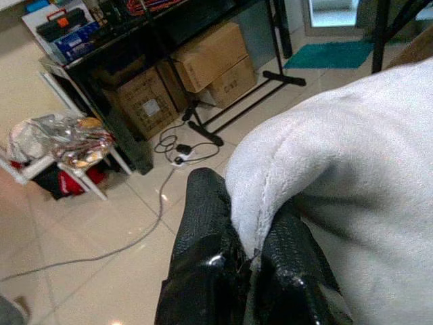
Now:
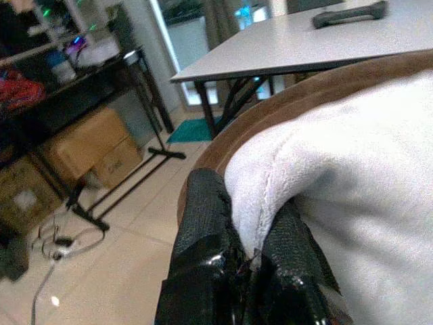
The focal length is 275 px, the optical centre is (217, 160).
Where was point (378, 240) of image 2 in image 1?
moved
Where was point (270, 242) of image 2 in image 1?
on the gripper
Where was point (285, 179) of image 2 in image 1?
moved
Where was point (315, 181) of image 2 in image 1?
on the gripper
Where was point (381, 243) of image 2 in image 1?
moved
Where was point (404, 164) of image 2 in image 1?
moved
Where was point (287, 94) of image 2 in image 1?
out of view
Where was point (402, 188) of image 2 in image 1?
moved
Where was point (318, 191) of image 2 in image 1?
on the gripper
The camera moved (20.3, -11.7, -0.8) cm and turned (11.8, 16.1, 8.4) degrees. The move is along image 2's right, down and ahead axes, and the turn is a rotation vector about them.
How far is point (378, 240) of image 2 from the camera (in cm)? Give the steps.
In image 1: it moved, so can't triangulate
Estimated depth ~ 8.3 cm
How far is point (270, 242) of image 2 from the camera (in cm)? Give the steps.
In image 1: it moves with the camera, so can't triangulate
Estimated depth ~ 6.0 cm
